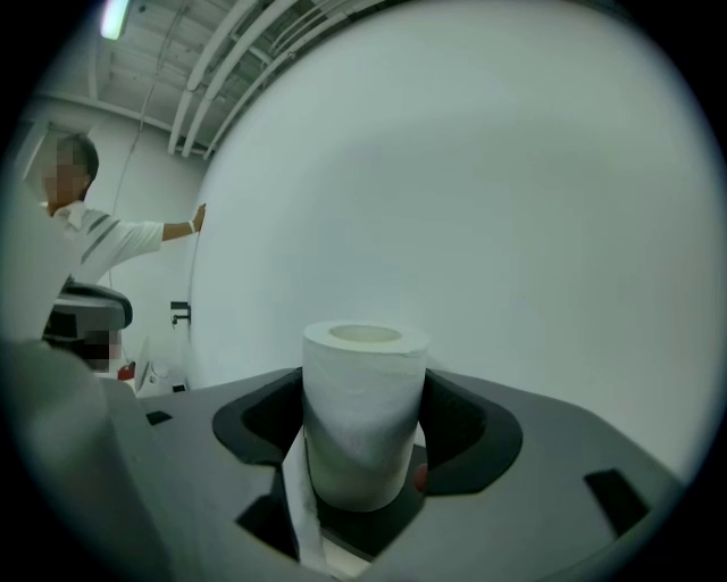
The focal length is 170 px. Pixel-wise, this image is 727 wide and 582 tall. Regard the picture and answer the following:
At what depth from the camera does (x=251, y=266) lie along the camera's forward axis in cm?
24.7

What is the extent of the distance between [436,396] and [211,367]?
54.5 cm

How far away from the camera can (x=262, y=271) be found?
0.737ft

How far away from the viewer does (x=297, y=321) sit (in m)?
0.177

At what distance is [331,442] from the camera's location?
6.9 cm

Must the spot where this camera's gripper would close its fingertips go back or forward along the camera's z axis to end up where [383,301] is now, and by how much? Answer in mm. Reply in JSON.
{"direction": "forward", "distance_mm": 22}

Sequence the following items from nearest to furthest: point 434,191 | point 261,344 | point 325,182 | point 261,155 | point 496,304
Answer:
point 496,304 < point 434,191 < point 325,182 < point 261,344 < point 261,155

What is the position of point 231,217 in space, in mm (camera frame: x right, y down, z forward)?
(-323, -171, 343)

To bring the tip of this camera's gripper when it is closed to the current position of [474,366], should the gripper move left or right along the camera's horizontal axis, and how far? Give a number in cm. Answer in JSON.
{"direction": "right", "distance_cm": 7.9}

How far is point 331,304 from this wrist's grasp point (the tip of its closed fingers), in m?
0.065

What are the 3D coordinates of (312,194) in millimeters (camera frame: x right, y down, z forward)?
(-59, -109, 184)

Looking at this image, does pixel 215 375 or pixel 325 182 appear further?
pixel 215 375

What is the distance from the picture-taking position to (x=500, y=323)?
0.288 ft

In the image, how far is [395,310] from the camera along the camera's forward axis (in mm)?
123

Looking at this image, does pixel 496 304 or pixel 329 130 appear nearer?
pixel 496 304

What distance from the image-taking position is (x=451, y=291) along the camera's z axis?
0.344ft

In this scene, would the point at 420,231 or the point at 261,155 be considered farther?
the point at 261,155

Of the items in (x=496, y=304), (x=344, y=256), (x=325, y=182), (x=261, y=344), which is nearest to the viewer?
(x=496, y=304)

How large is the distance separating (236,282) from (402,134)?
33.9 cm

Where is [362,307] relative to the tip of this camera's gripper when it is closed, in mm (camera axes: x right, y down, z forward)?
(7, -37, 31)

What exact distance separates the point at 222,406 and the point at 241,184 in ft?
1.658

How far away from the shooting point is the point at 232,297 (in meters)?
0.285

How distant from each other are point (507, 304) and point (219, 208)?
2.267ft

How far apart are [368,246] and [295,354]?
5.44 inches

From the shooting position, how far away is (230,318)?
286 mm

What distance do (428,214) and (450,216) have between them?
16mm

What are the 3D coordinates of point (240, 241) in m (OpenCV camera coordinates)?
(-0.240, -0.090, 0.288)
